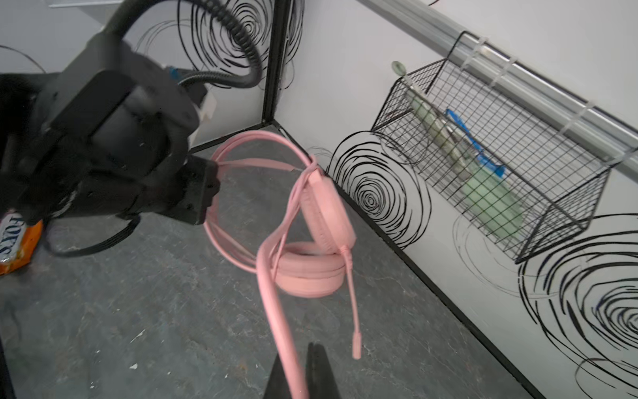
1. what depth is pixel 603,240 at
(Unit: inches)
The camera is 17.5 in from pixel 603,240.
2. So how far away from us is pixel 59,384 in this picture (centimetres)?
36.1 cm, roughly.
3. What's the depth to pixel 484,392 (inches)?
Roughly 21.6 in.
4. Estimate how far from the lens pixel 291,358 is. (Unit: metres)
I'd estimate 0.076 m.
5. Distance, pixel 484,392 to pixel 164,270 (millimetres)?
My estimate is 682 mm.
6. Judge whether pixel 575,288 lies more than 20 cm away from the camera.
yep
